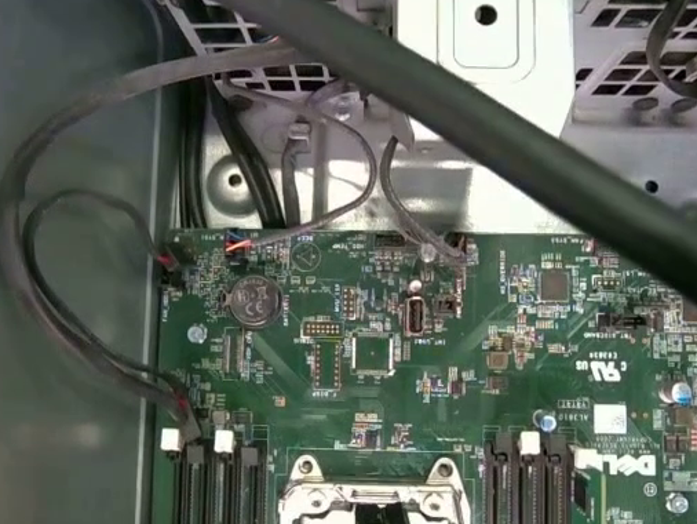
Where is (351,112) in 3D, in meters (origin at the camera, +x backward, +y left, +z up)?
(-0.245, -0.002, 0.066)

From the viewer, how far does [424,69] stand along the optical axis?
0.279ft

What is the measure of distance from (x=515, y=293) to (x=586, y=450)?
0.065 meters

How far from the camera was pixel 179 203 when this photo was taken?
0.788 feet

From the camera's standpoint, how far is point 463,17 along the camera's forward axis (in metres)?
0.152

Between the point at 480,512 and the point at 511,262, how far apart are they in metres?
0.099

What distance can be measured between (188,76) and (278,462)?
0.145 metres

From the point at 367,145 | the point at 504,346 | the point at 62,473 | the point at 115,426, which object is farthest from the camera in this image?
the point at 367,145

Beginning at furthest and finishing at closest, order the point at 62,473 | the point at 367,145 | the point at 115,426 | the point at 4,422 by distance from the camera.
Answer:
1. the point at 367,145
2. the point at 115,426
3. the point at 62,473
4. the point at 4,422

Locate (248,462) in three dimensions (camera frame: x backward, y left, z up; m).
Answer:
(-0.205, 0.038, -0.077)

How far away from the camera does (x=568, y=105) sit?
147 millimetres

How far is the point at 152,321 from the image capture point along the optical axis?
219 mm

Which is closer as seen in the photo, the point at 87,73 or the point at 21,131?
the point at 21,131

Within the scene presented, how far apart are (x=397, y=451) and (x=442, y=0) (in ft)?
0.518

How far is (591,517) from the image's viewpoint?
0.624 feet

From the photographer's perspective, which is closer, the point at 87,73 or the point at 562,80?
the point at 562,80

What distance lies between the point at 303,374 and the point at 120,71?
0.425 ft

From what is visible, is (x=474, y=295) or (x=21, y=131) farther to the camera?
(x=474, y=295)

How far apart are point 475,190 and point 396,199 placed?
0.037 metres

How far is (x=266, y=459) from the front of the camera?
212 mm

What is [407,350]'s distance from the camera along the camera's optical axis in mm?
217

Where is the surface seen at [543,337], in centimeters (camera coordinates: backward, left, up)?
(-21.6, -7.8, -3.0)

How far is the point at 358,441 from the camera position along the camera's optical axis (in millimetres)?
213
